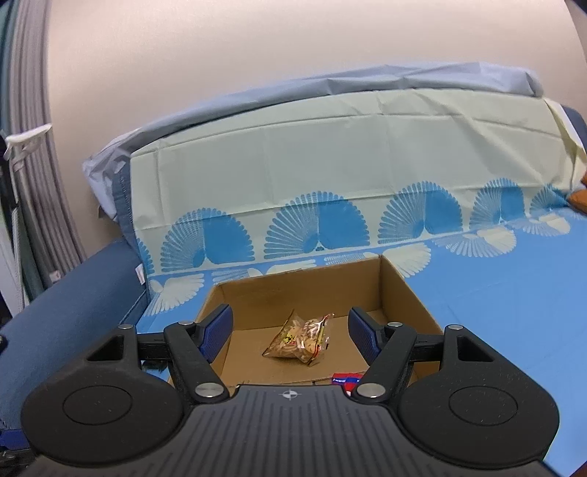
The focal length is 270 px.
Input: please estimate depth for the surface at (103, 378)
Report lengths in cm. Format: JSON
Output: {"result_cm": 5.2}
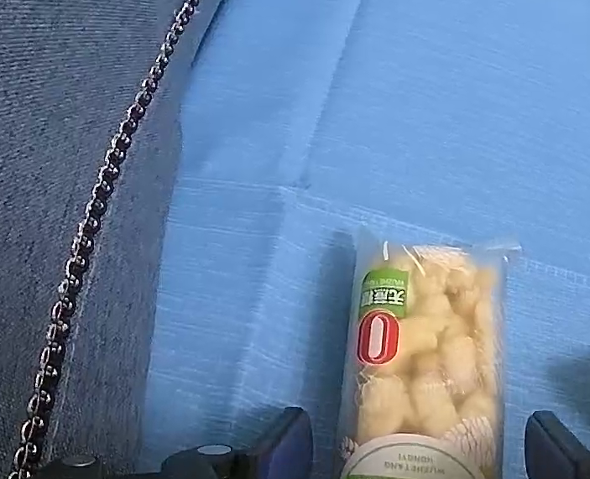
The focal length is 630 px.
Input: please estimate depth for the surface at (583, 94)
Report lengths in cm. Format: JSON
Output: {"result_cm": 28.0}
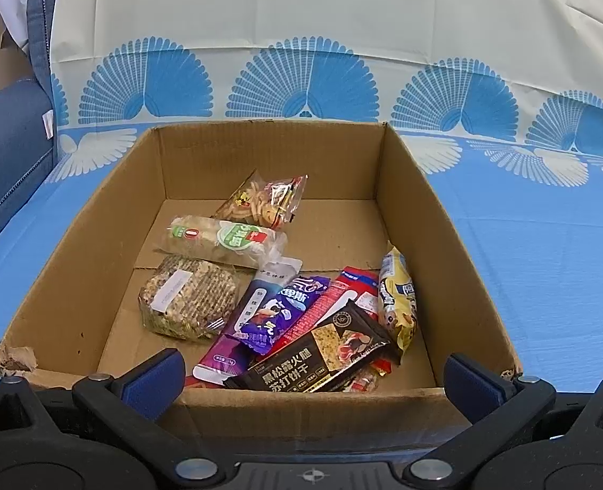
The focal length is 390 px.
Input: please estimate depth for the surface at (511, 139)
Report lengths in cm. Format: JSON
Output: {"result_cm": 71.9}
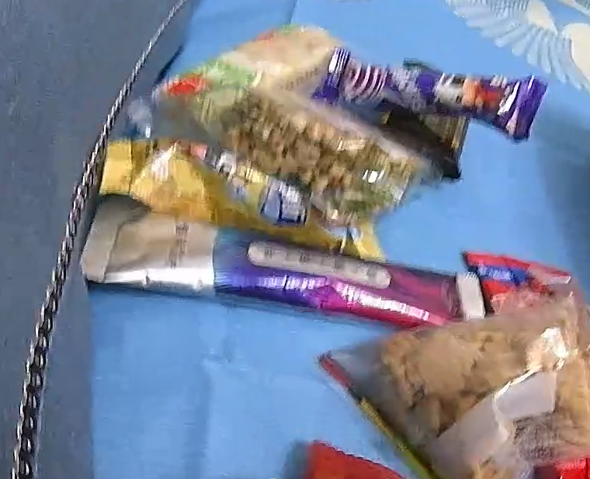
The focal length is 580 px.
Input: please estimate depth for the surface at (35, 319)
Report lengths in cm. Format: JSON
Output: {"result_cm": 14.5}
